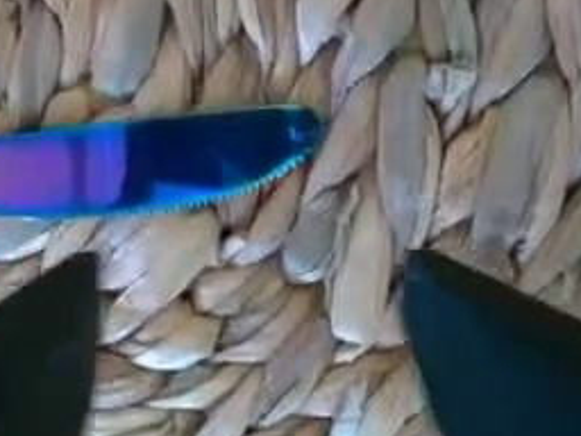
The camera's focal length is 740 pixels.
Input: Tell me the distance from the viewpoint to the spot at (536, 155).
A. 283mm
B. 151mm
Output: B
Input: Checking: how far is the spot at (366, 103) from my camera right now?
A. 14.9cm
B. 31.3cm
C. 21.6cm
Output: A
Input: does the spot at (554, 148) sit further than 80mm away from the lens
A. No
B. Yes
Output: B
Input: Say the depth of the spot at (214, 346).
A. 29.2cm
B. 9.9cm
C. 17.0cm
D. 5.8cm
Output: C
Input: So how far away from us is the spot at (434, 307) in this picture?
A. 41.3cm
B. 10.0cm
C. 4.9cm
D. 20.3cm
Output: B
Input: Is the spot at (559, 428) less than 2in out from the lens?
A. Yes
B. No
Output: B
